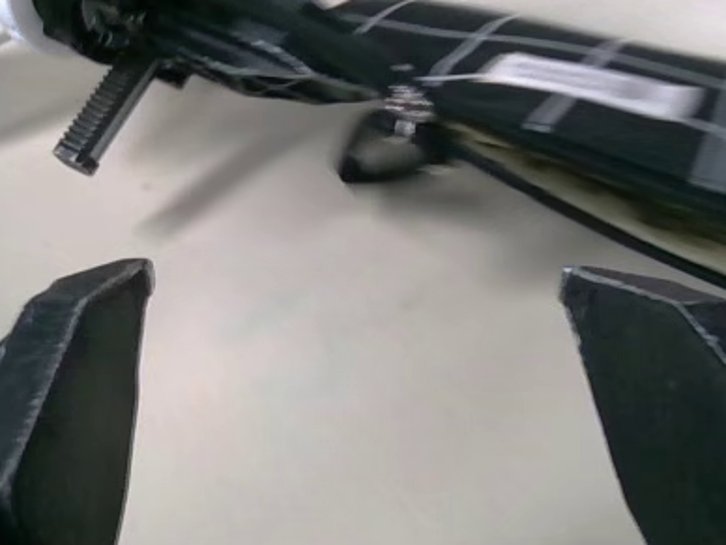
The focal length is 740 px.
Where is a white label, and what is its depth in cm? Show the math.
Pixel: (620, 90)
Opposite edges: (491, 65), (696, 107)
Size in the image = √((696 − 491)² + (107 − 65)²) = 209 px
True size ≈ 5.4 cm
Distance from the camera = focal length × true size / size in the image = 740 × 5.4 / 209 = 19.1 cm
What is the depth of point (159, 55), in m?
0.229
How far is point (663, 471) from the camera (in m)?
0.079
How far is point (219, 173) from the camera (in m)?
0.267
